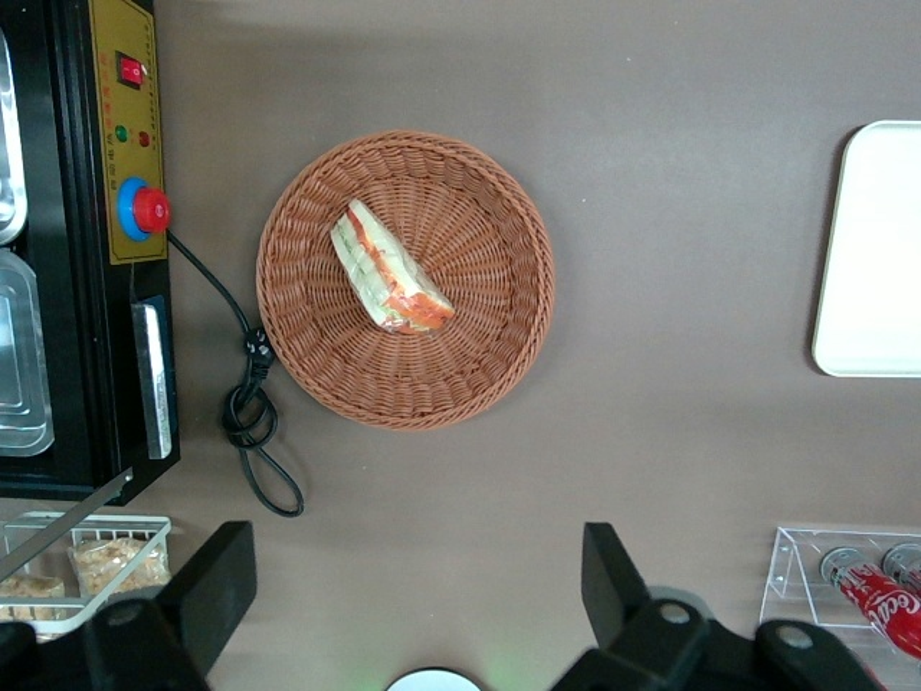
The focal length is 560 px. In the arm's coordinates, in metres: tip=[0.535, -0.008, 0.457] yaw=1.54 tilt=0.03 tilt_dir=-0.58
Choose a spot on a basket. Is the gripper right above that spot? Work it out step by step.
Basket: at (482, 362)
Spot straight below the gripper: (457, 321)
Gap right in the picture: about 0.026 m
Gap up in the picture: about -0.042 m
Picture right, in the arm's axes = (cos(yaw), sin(yaw)) = (cos(1.54), sin(1.54)) = (0.031, 1.000)
Picture up, in the arm's axes = (-sin(yaw), cos(yaw)) = (-1.000, 0.031)
Move = gap right * picture right + gap up * picture up = 0.026 * (0.031, 1.000) + (-0.042) * (-1.000, 0.031) = (0.043, 0.025) m
Goal = tip + move = (0.535, -0.008) + (0.043, 0.025) = (0.578, 0.017) m
Length of the move = sqrt(0.043^2 + 0.025^2) = 0.050 m
Lined up (within 0.02 m)? 0.050 >= 0.02, so no
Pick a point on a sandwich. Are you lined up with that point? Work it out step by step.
Sandwich: at (386, 268)
Spot straight below the gripper: (457, 321)
Gap right in the picture: about -0.059 m
Gap up in the picture: about 0.061 m
Picture right, in the arm's axes = (cos(yaw), sin(yaw)) = (cos(1.54), sin(1.54)) = (0.031, 1.000)
Picture up, in the arm's axes = (-sin(yaw), cos(yaw)) = (-1.000, 0.031)
Move = gap right * picture right + gap up * picture up = -0.059 * (0.031, 1.000) + 0.061 * (-1.000, 0.031) = (-0.063, -0.057) m
Goal = tip + move = (0.535, -0.008) + (-0.063, -0.057) = (0.472, -0.065) m
Length of the move = sqrt((-0.063)^2 + (-0.057)^2) = 0.085 m
Lined up (within 0.02 m)? 0.085 >= 0.02, so no
